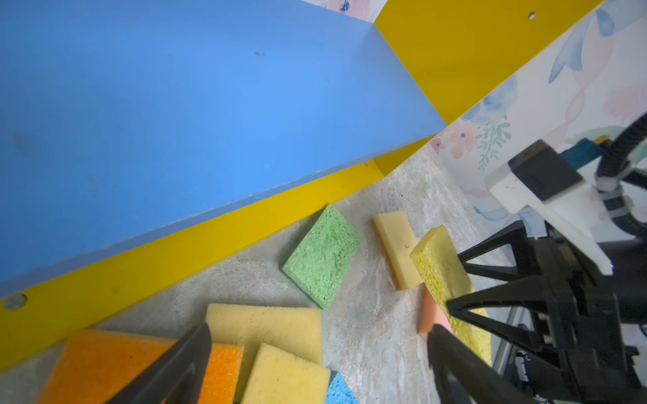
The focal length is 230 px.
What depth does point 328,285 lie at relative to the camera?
273mm

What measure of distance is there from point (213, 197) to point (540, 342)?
258 millimetres

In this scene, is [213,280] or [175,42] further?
[213,280]

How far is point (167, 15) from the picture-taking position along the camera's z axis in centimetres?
15.3

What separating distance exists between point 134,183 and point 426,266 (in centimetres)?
23.2

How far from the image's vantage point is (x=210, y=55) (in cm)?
15.8

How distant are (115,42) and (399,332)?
1.276ft

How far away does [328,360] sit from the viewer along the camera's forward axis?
0.838ft

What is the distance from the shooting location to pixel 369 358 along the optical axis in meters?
0.28

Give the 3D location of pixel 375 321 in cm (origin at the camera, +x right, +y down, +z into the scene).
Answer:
(7.8, 14.4, 30.6)

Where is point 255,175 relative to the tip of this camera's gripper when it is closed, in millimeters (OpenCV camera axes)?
(-37, -69, 40)

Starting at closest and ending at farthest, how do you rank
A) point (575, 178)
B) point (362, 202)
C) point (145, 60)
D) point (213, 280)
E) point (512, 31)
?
point (145, 60)
point (575, 178)
point (213, 280)
point (512, 31)
point (362, 202)

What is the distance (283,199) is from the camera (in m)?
0.30

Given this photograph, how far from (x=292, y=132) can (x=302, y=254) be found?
0.15 meters

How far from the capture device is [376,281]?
1.105 feet

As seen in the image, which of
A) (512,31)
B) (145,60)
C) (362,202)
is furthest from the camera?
(362,202)

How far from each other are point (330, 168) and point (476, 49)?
28.1 cm

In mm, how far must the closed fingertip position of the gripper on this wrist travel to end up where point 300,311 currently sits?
157

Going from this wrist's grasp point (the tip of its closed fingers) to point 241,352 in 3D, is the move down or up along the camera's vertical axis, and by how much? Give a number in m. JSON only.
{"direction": "down", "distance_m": 0.057}

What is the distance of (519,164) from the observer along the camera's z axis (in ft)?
0.54

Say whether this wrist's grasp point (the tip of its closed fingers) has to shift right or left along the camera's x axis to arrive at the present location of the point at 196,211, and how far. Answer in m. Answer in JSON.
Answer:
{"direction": "left", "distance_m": 0.058}

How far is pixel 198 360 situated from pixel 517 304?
0.22 metres

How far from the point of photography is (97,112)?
10.6 centimetres

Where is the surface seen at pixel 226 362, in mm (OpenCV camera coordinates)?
(-70, 111, 173)

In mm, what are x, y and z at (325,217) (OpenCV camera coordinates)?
(9, 13, 313)

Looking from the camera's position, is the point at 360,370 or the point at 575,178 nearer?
the point at 575,178

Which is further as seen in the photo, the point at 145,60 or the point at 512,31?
the point at 512,31
